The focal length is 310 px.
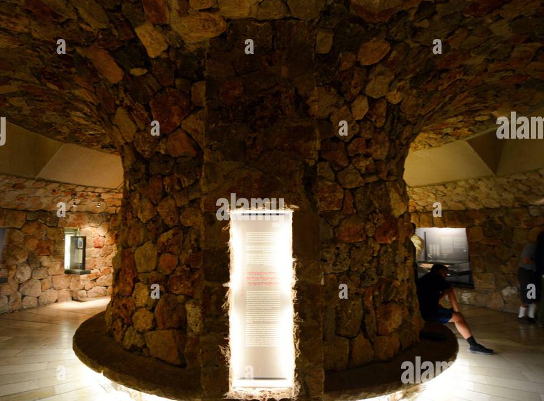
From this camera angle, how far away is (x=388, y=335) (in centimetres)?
317

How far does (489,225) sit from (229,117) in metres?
7.35

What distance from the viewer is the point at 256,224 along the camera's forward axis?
244cm

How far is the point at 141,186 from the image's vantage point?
11.0 ft

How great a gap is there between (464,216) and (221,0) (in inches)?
303

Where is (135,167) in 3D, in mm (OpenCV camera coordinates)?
(-1541, -344, 3481)

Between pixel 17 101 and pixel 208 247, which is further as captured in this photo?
pixel 17 101

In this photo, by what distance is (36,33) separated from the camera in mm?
2810

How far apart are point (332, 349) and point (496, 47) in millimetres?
3266

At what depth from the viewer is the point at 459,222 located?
8.09m

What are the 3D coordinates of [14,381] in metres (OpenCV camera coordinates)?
(-3.05, 2.14, 3.26)

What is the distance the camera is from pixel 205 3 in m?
2.43

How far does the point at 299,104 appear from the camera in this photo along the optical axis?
2.63 metres

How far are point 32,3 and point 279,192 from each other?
94.8 inches

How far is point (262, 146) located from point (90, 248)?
7.52 meters

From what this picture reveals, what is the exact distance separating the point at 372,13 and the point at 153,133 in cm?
215

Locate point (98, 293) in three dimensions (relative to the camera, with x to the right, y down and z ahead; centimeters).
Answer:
(-482, 258, 811)

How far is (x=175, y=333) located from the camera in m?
2.91

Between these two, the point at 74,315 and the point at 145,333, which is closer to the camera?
the point at 145,333

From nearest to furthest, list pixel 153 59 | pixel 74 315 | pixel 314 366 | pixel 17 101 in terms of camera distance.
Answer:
pixel 314 366 → pixel 153 59 → pixel 17 101 → pixel 74 315

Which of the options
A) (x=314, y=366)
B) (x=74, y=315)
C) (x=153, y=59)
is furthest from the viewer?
(x=74, y=315)

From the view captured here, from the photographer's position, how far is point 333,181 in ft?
10.4
